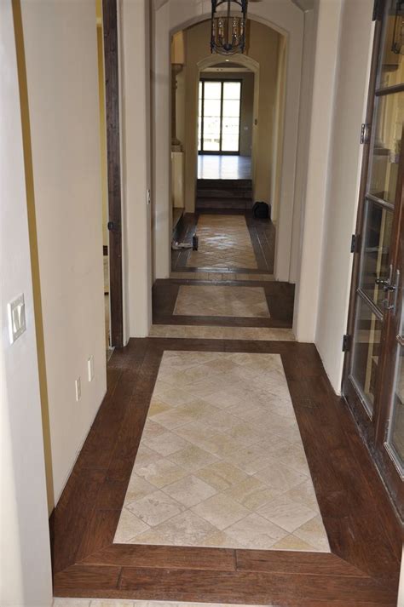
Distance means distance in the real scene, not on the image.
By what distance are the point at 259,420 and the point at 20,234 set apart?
2325mm

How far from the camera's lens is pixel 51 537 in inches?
103

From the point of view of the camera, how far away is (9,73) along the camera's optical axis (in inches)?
65.1

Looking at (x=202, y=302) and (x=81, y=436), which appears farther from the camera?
(x=202, y=302)

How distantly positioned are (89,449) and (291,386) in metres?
1.56

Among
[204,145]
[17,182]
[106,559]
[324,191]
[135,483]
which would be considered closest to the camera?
[17,182]

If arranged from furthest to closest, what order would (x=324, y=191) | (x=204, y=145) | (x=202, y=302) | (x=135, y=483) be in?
(x=204, y=145), (x=202, y=302), (x=324, y=191), (x=135, y=483)

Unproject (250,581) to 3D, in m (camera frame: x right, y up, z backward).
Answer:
(0.19, -1.11, -2.38)

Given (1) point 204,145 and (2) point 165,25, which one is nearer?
(2) point 165,25

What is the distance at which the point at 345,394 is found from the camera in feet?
13.0

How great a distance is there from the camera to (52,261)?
8.77 ft

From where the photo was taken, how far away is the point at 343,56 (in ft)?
13.8

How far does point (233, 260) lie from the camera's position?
7918 millimetres

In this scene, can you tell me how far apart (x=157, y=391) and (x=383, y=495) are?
67.2 inches

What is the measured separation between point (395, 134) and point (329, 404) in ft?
5.84

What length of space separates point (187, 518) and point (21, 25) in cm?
219

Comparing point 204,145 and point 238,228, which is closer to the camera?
point 238,228

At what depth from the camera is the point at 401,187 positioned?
9.39 feet

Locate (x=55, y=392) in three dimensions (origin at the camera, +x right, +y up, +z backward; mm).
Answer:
(-691, -423, -2803)

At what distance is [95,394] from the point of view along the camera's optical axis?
3.68m

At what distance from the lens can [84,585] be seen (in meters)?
2.34

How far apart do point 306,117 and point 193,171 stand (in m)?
5.88

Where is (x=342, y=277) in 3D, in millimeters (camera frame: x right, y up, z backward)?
(954, 180, -4035)
